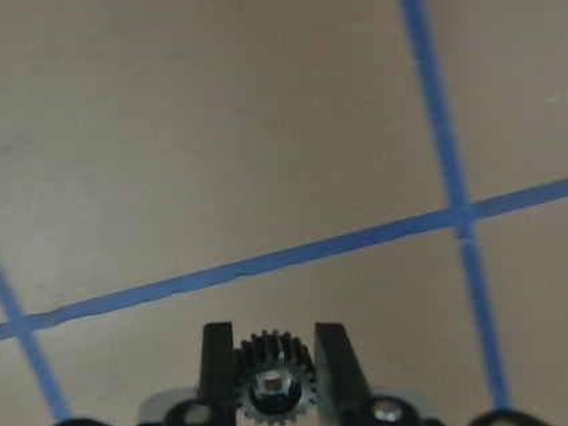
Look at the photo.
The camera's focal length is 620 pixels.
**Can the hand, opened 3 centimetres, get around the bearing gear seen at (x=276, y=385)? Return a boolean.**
true

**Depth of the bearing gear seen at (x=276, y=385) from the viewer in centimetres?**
around 14 centimetres

